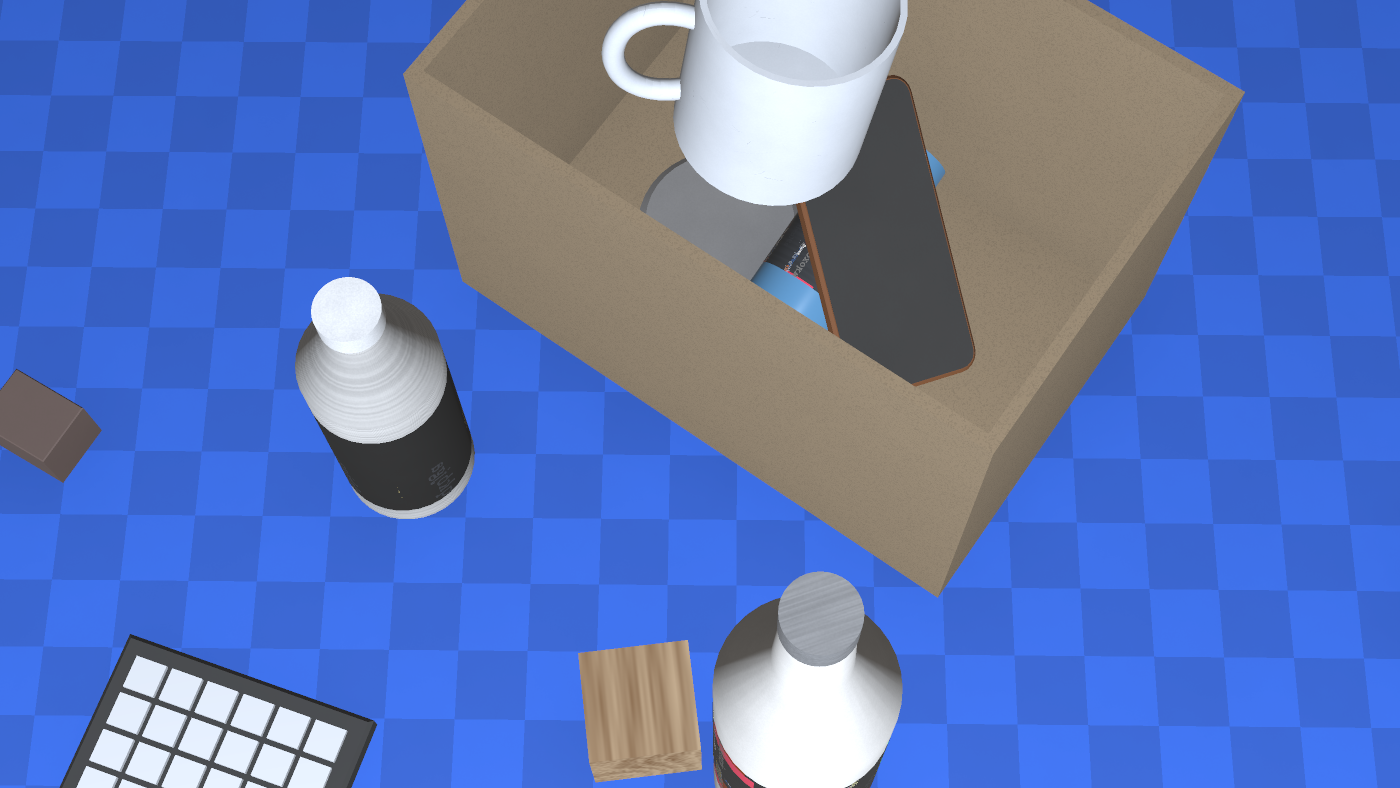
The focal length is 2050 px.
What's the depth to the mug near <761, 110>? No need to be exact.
86 centimetres
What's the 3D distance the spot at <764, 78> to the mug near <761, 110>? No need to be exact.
2 centimetres
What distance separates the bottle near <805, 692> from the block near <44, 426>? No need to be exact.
46 centimetres
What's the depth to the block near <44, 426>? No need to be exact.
102 centimetres
